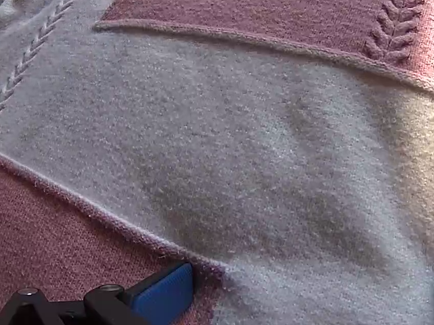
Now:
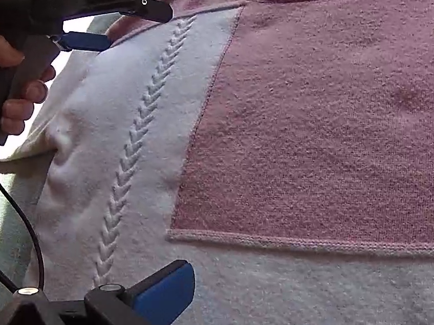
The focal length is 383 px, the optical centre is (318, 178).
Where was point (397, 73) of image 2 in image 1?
out of view
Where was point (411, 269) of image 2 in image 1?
[307, 67]
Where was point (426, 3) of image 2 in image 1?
out of view
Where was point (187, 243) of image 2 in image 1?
[108, 30]
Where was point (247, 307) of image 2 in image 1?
[136, 81]
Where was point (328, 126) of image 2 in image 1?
out of view
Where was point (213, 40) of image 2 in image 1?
out of view
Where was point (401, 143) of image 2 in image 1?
out of view
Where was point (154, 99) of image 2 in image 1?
out of view
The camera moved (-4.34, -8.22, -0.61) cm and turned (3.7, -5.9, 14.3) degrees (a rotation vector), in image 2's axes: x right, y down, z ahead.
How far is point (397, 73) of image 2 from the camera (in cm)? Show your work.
Match in image 1: out of view, so can't triangulate
Estimated depth ≈ 22.2 cm
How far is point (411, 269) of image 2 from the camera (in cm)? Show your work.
Match in image 1: (307, 67)
Lens distortion: too large to triangulate
Estimated depth ≈ 17.6 cm
